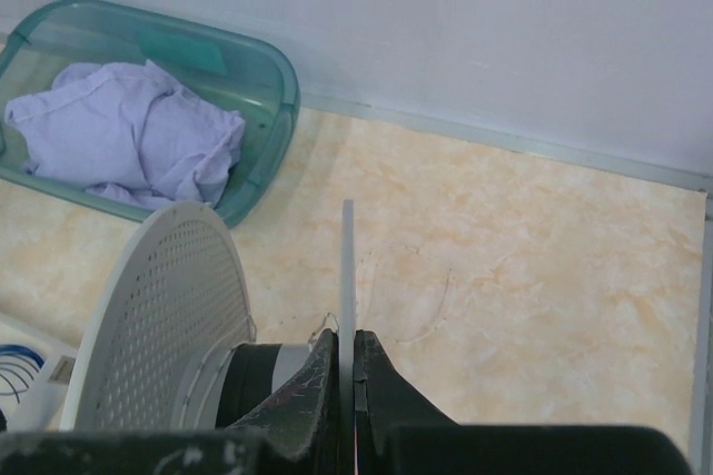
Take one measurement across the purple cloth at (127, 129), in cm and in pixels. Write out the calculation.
Physical span ≈ 25.9 cm
Opposite edges: (16, 98), (237, 160)
Span in pixels = sqrt((237 - 16)^2 + (160 - 98)^2) = 230 px
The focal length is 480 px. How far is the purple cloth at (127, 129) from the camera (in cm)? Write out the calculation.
Distance from the camera = focal length * physical span / span in pixels = 480 * 25.9 / 230 = 54.1 cm
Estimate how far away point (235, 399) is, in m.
0.169
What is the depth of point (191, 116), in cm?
54.1
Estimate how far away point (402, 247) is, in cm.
56.1
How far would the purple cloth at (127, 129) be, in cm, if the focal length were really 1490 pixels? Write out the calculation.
Distance from the camera = focal length * physical span / span in pixels = 1490 * 25.9 / 230 = 167.8 cm
